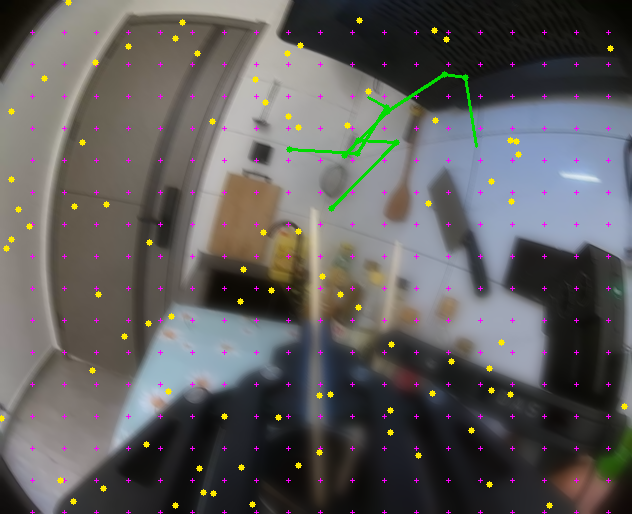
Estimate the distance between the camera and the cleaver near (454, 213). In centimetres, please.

Approximately 44.2 cm

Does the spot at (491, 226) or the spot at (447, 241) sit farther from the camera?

The spot at (447, 241)

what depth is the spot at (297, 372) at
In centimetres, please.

Approximately 8.2 cm

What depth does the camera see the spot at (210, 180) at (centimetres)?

Approximately 96.9 cm

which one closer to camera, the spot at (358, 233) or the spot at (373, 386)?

The spot at (373, 386)

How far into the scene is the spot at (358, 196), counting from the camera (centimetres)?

Approximately 88.1 cm

